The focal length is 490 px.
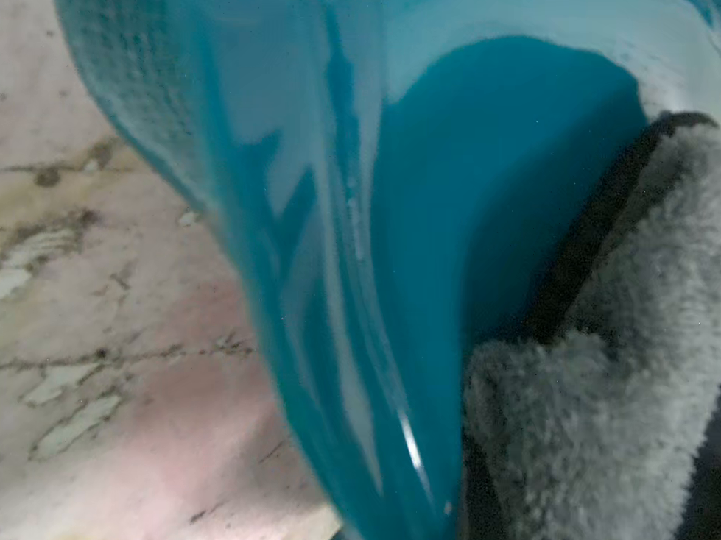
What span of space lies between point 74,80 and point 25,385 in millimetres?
51

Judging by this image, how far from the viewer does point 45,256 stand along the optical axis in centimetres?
9.6

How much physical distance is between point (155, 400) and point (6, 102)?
60 mm

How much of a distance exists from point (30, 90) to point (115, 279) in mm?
34

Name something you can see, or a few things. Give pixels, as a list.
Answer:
- glossy shaft (433, 105)
- cloth (624, 410)

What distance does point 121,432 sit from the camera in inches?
4.52

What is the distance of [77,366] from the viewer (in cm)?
10.6

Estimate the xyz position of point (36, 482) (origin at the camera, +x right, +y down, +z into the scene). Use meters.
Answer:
(-0.058, 0.035, 0.109)

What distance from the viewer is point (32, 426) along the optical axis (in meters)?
0.10

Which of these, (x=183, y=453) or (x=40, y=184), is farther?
(x=183, y=453)

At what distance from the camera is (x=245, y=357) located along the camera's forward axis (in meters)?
0.12

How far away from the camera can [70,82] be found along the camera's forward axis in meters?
0.09

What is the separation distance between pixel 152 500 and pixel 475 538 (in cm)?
7.8

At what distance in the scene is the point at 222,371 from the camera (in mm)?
122

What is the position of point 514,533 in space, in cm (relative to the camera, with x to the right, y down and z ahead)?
(2.3, 3.5, 7.5)

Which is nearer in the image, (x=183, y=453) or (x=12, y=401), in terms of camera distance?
(x=12, y=401)

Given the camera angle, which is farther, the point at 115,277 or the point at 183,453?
the point at 183,453

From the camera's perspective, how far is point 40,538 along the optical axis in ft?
0.37
